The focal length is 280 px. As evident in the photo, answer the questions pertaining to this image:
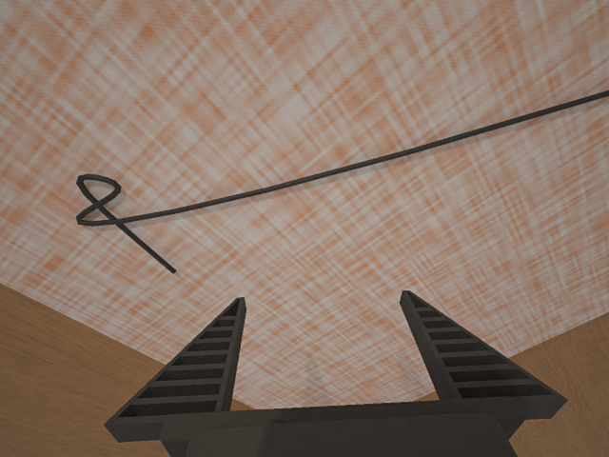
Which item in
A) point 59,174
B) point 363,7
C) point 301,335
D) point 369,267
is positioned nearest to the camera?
point 363,7

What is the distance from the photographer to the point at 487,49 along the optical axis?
128 millimetres

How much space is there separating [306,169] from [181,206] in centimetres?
7.3

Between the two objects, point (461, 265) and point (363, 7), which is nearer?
point (363, 7)

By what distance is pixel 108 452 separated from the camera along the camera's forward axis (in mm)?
1658

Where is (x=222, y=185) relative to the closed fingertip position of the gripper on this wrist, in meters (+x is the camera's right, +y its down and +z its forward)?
(-0.053, -0.054, 0.035)

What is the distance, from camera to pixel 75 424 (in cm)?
147.0

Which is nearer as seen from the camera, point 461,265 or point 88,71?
point 88,71

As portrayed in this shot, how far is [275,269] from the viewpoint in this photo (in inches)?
7.28

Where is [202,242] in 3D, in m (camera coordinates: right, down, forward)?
(-0.062, 0.008, 0.169)

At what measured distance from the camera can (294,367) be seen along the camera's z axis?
0.243m

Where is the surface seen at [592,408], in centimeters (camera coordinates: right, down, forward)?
(194.4, 121.8, 187.3)

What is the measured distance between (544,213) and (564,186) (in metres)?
0.019

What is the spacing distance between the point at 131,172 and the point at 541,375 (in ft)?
7.316

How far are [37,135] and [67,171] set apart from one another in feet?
0.062

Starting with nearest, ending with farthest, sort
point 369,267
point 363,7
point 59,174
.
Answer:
point 363,7
point 59,174
point 369,267

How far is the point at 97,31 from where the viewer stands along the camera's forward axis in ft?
0.372

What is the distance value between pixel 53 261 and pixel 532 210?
11.76 inches

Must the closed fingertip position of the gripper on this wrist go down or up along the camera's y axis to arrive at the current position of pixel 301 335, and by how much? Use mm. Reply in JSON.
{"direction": "down", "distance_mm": 56}

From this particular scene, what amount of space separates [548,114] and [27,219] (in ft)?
0.940

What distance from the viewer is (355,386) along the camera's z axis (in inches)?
10.48

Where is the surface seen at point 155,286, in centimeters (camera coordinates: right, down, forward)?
(-9.9, 3.8, 18.4)

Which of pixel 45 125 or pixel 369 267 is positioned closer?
pixel 45 125

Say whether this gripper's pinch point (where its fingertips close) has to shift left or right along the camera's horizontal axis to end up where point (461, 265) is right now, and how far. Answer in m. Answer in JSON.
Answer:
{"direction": "right", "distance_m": 0.103}

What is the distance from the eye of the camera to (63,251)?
0.165 meters

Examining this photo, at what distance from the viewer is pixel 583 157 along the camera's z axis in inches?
6.31

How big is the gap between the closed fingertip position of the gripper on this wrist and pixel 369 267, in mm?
83
